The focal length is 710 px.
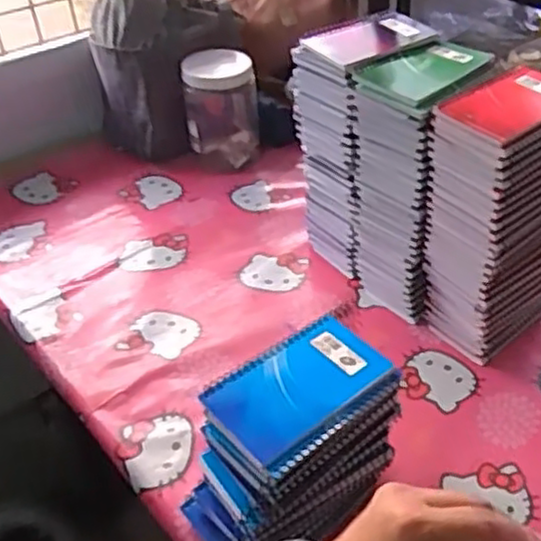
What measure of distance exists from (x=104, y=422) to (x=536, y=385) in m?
0.44

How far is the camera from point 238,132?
3.453 feet

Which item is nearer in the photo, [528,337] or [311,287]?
[528,337]

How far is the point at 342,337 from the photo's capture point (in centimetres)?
59.5

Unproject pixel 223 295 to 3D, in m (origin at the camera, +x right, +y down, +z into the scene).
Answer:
(-0.051, 0.028, 0.869)

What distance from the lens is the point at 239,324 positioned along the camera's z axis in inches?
32.55

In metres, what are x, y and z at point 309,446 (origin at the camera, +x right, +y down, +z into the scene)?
(0.031, 0.127, 0.529)

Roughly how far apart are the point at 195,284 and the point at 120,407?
0.614 ft

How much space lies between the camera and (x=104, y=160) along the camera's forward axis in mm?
1092

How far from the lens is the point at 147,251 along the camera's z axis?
93.4cm

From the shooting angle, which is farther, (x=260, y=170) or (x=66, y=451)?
(x=66, y=451)

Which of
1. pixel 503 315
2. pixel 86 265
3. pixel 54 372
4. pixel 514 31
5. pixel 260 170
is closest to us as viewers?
pixel 503 315

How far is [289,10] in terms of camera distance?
1169mm

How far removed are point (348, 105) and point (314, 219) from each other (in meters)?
0.21

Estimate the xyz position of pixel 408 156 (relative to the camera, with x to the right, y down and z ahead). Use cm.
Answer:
(13.4, -11.2, 67.1)

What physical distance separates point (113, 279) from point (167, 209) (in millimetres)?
144

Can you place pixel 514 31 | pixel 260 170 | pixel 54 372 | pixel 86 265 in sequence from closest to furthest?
pixel 54 372 → pixel 86 265 → pixel 260 170 → pixel 514 31

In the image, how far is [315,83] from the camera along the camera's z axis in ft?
2.47

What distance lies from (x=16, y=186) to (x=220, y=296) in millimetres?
376

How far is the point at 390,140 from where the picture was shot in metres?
0.68

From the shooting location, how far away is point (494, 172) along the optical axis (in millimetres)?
585

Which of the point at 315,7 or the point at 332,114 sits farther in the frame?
the point at 315,7

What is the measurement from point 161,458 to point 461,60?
19.33 inches
